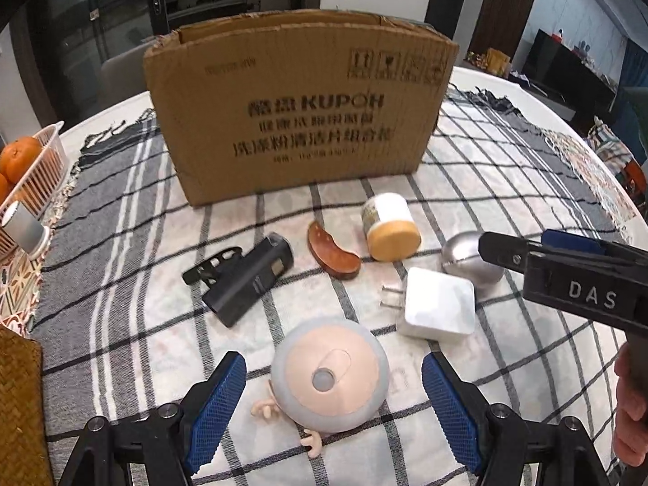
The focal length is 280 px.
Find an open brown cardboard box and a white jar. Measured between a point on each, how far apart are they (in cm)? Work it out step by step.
Open brown cardboard box: pixel (299, 107), depth ≈ 16.9 cm
White jar: pixel (389, 226), depth ≈ 18.8 cm
Gap in the image plane ≈ 10.7 cm
Depth gap = 18.8 - 16.9 = 1.9 cm
Total distance = √(gap in the image plane² + depth gap²) = √(10.7² + 1.9²) = 10.9 cm
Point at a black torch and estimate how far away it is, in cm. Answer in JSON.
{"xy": [247, 283], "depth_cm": 17.4}
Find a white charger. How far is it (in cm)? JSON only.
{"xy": [436, 303], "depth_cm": 17.9}
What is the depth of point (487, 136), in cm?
34.5
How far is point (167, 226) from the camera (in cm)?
21.9
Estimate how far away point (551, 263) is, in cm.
8.2
